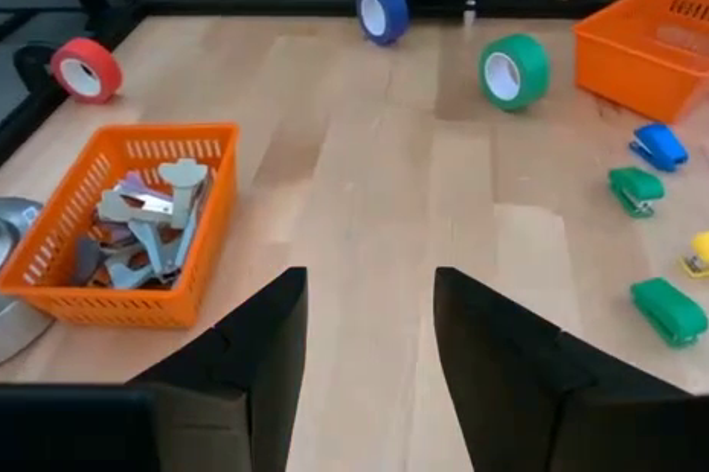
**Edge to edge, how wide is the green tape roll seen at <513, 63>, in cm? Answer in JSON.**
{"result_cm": 6.0}

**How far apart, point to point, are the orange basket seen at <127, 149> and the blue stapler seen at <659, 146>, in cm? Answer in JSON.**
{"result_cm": 40.5}

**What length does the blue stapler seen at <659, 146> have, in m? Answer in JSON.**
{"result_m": 0.039}

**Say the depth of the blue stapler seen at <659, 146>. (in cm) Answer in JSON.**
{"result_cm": 36.9}

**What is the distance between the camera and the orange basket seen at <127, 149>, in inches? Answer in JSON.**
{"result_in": 15.0}

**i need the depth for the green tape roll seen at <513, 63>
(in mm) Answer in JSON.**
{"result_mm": 413}

